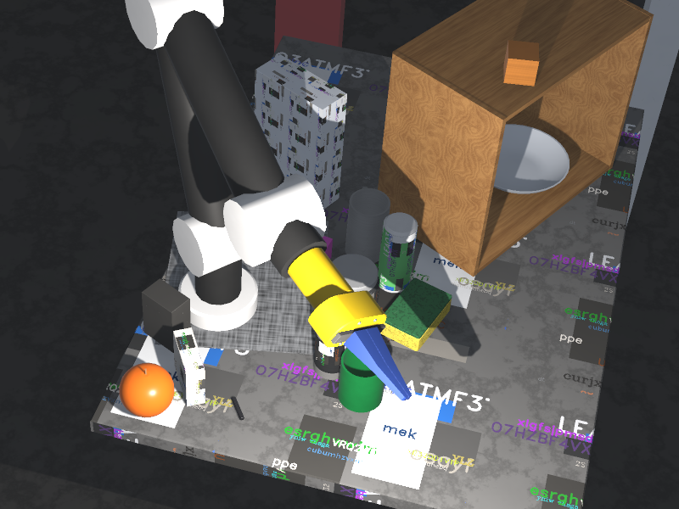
Input: Identify whichever of pixel (133, 65) and the bowl @ (530, 161) lies farther from the camera.
Output: pixel (133, 65)
Input: Which is closer to the camera if you compare the can @ (396, 252) and pixel (354, 507)?
Output: the can @ (396, 252)
Input: What's the distance from my viewpoint to the mug @ (367, 222)? Round it.
Output: 2.1 metres
Input: Pixel (609, 145) is how far from the camera? Round it.
Output: 2.3 metres
Input: I'd like the distance from the camera to pixel (99, 153). Round it.
Output: 3.6 metres
Input: How distant is the can @ (396, 252) from the bowl @ (530, 161)? Round it.
Output: 0.4 metres
Input: Judging from the image, how far is the mug @ (367, 222) from pixel (354, 507)? Round it.
Output: 0.9 metres
